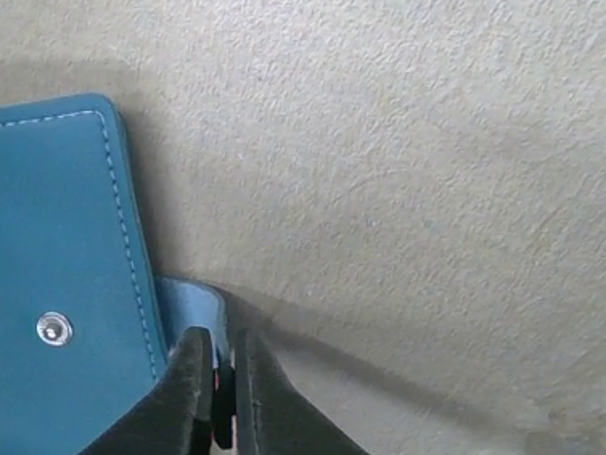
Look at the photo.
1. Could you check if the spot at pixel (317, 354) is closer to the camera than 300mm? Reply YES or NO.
YES
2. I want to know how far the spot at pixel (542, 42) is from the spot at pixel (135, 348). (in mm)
105mm
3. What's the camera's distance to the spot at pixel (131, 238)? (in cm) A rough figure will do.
15cm
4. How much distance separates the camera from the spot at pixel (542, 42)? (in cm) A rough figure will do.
13cm
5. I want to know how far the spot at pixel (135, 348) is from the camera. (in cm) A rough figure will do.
16cm
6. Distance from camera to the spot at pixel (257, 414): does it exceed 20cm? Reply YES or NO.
NO
